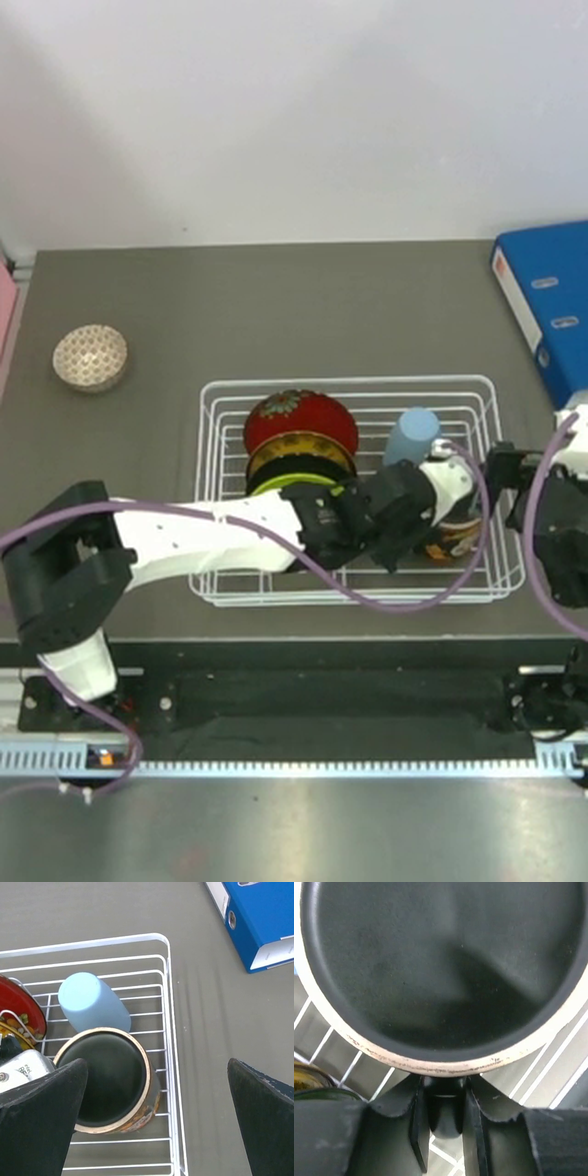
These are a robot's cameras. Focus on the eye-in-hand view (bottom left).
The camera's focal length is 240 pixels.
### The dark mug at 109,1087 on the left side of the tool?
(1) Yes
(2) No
1

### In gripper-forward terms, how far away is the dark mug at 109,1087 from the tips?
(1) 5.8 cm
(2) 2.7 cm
2

